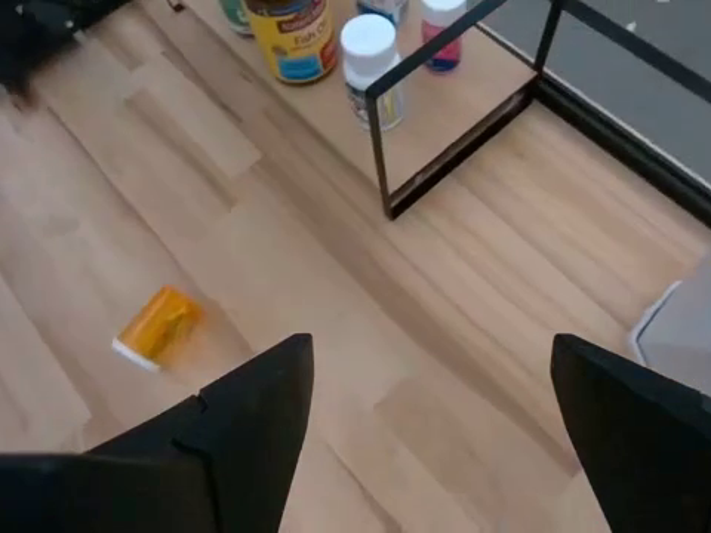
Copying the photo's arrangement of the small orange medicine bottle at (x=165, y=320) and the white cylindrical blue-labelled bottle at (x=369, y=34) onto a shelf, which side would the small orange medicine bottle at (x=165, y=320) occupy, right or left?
Left

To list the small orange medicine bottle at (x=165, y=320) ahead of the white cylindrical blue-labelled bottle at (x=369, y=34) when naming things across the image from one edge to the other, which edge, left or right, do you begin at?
Left

